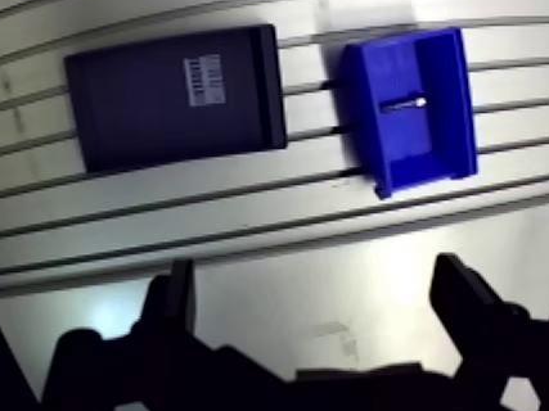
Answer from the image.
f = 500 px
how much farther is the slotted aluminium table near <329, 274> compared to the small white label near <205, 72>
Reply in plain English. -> About 3.9 inches.
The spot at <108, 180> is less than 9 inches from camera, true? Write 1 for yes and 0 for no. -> 0
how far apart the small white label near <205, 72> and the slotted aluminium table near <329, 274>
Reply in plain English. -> 10.7 inches
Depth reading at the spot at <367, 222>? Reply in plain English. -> I'd say 22.4 inches.
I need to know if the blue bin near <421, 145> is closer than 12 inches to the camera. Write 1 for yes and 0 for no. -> 0
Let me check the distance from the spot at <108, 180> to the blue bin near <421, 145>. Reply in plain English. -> Straight line: 13.7 inches.
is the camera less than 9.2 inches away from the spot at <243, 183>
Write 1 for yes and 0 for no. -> 0
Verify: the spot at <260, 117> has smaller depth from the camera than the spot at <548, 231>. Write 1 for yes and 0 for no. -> 1
